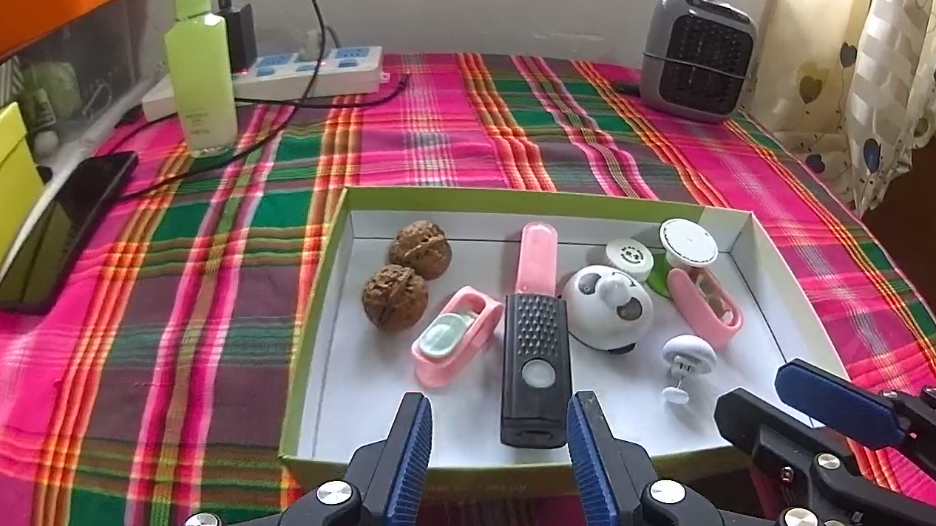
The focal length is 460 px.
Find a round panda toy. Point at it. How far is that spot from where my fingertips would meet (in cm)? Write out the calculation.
Where the fingertips would meet: at (497, 407), depth ≈ 13.1 cm
Round panda toy: at (606, 309), depth ≈ 20.5 cm
Ahead = object depth − fingertip depth = 20.5 − 13.1 = 7.4 cm
Right of the fingertips ≈ 5.0 cm
Down from the fingertips ≈ -2.5 cm
Straight-line distance = √(ahead² + right² + down²) = √(7.4² + 5.0² + (-2.5)²) = 9.3 cm
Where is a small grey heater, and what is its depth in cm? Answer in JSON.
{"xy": [702, 57], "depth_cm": 38.1}
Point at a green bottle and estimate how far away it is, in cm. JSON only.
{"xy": [199, 72], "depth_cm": 25.0}
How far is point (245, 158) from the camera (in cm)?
29.8
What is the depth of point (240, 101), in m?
0.340
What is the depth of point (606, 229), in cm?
25.2
